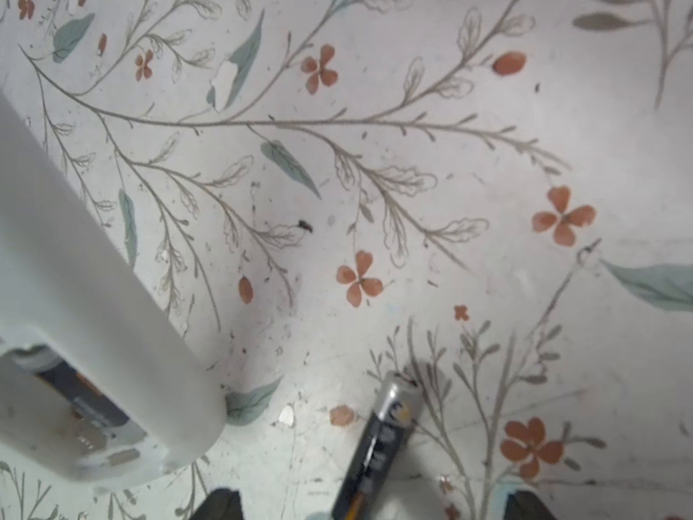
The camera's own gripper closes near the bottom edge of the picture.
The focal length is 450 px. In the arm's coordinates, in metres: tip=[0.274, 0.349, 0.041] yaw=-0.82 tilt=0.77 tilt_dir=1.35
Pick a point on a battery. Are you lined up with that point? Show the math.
Battery: at (397, 403)
Going straight down, the gripper lands at: (409, 484)
Gap right in the picture ~ -0.001 m
Gap up in the picture ~ 0.020 m
Picture right, in the arm's axes = (cos(yaw), sin(yaw)) = (cos(-0.82), sin(-0.82)) = (0.682, -0.731)
Picture up, in the arm's axes = (-sin(yaw), cos(yaw)) = (0.731, 0.682)
Move = gap right * picture right + gap up * picture up = -0.001 * (0.682, -0.731) + 0.020 * (0.731, 0.682) = (0.014, 0.014) m
Goal = tip + move = (0.274, 0.349) + (0.014, 0.014) = (0.288, 0.363) m
Length of the move = sqrt(0.014**2 + 0.014**2) = 0.01980 m
Lined up (within 0.02 m)? 0.01980 < 0.02, so yes
